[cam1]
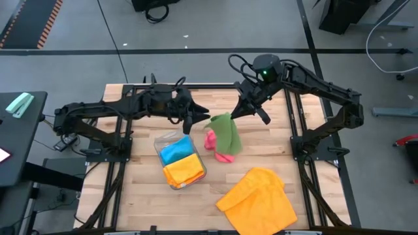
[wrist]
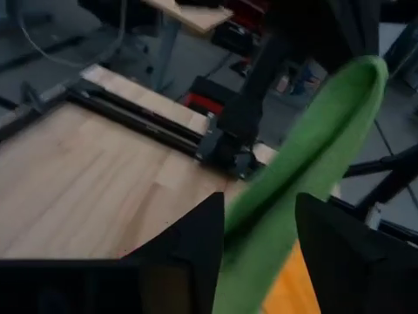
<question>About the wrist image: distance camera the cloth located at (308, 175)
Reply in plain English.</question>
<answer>Roughly 138 millimetres.</answer>
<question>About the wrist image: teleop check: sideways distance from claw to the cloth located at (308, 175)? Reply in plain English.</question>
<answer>Close to 23 millimetres right.</answer>
